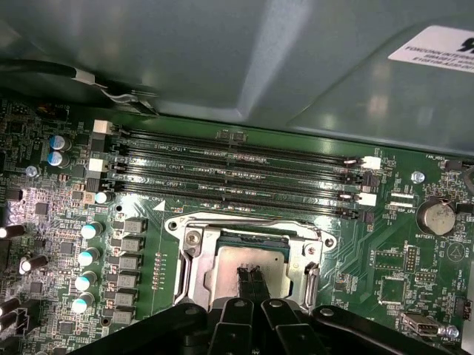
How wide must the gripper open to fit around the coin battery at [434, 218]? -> Approx. 2.3 cm.
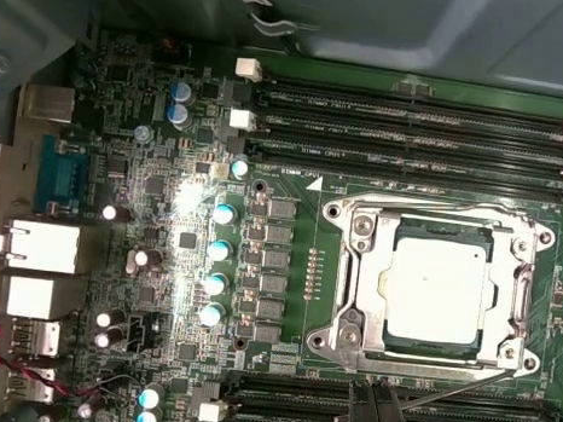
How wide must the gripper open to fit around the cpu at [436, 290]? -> Approx. 4.3 cm.
